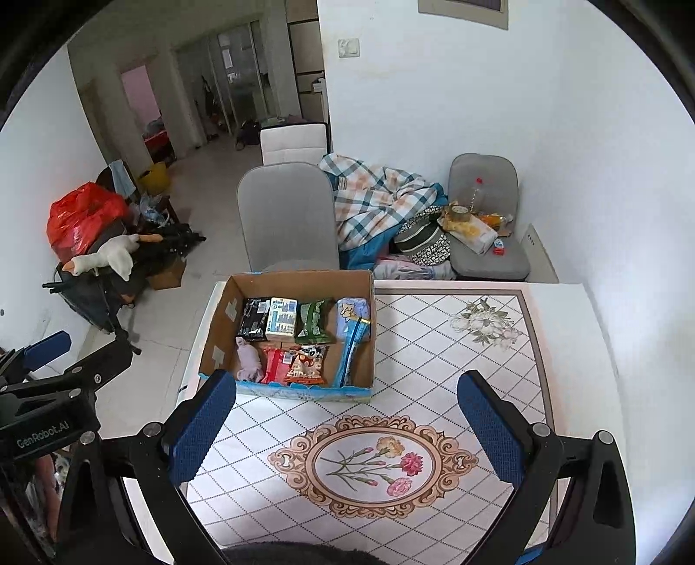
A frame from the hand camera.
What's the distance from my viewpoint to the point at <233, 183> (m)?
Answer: 2.494 m
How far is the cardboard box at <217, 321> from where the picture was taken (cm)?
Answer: 52.3 cm
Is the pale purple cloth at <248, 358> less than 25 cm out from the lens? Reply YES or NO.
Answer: NO
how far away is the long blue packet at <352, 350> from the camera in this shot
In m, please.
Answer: 0.506 m
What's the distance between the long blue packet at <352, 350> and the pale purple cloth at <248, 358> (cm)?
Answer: 21.3 cm
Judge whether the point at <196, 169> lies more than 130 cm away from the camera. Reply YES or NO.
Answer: YES
